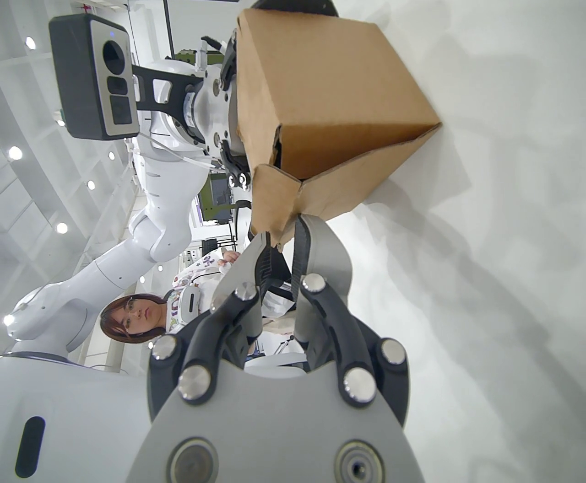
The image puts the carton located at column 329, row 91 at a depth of 0.092 metres.
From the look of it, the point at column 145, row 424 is 0.309 metres from the camera.
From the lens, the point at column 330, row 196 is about 0.120 metres away.
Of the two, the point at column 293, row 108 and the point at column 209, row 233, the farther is the point at column 209, row 233.
